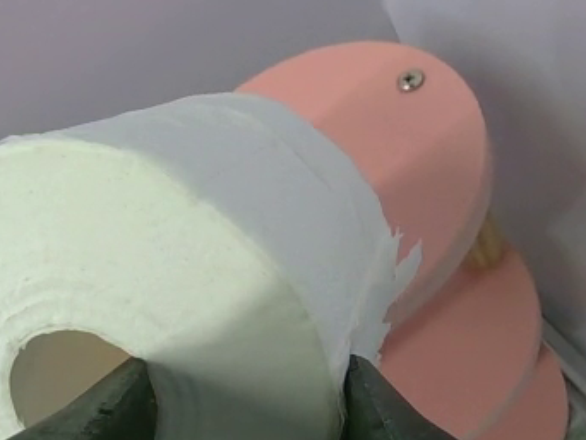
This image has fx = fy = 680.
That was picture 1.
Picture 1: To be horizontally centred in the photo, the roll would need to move right.
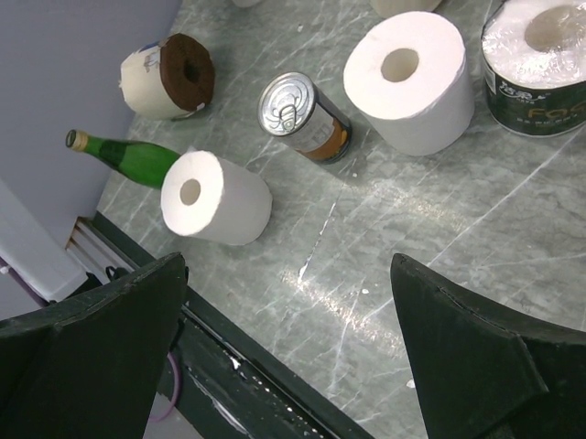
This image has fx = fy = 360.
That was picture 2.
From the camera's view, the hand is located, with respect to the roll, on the left.
